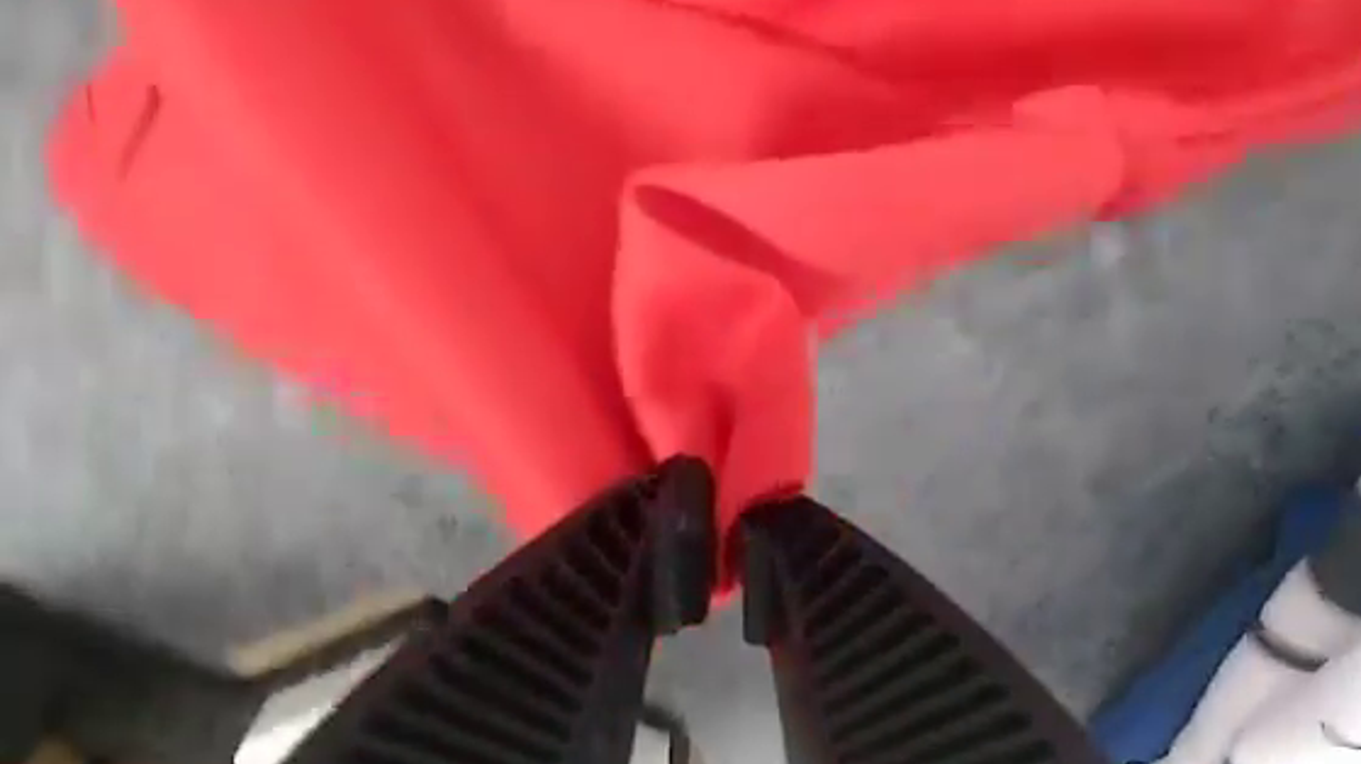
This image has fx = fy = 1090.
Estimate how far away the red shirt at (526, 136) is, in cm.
19.7
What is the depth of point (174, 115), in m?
0.185
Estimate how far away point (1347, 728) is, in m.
0.186
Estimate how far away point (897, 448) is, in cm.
23.1
